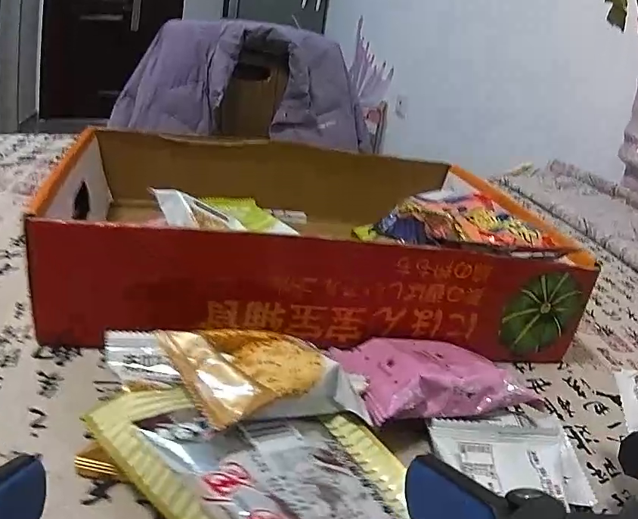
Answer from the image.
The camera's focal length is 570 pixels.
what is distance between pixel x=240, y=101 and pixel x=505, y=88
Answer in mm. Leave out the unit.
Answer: 719
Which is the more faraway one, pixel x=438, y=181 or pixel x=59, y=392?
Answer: pixel x=438, y=181
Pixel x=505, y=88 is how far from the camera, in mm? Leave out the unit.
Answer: 1449
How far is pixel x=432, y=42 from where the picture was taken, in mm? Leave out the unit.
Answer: 1850
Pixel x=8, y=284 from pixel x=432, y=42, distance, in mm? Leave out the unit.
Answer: 1820
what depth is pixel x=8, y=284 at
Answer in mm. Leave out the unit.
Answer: 312
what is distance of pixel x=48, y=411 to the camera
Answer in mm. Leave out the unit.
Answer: 217
